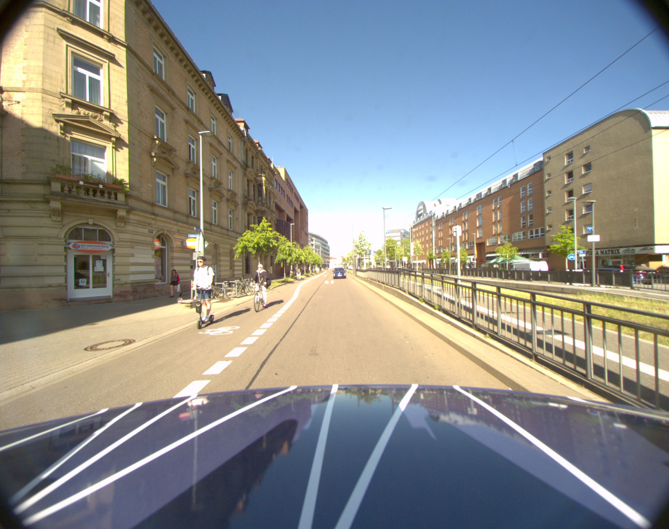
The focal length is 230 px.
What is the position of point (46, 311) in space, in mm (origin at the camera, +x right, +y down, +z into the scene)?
(-11845, 1802, 9633)

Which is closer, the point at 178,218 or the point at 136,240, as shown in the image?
the point at 136,240

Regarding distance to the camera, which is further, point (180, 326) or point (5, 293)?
point (5, 293)

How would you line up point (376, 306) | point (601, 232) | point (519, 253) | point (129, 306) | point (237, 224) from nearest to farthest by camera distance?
point (376, 306) → point (129, 306) → point (237, 224) → point (601, 232) → point (519, 253)

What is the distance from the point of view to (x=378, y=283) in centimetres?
1584

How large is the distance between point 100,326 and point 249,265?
20441 mm

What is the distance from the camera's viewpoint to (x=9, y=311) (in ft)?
30.8

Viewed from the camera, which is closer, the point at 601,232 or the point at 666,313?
the point at 666,313

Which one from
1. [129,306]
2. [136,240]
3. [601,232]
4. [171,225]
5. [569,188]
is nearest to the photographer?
[129,306]

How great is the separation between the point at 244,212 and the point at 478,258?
56827mm

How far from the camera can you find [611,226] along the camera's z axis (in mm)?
28756

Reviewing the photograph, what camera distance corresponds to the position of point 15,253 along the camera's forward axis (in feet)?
31.3

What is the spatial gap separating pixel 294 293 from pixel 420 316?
10.7m

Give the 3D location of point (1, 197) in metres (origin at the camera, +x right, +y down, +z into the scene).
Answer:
(-13.45, -2.80, 9.44)

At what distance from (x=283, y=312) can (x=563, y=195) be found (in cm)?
4579

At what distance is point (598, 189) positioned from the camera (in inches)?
1190

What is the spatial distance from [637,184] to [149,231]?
152 feet

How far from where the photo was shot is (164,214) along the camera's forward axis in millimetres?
13977

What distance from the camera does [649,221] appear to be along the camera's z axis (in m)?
25.3

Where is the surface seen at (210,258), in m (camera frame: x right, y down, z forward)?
(-10.05, -0.68, 18.78)

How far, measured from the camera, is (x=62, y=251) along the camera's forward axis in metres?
10.1

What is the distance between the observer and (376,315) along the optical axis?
7910 millimetres

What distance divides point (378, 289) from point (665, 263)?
36900 millimetres
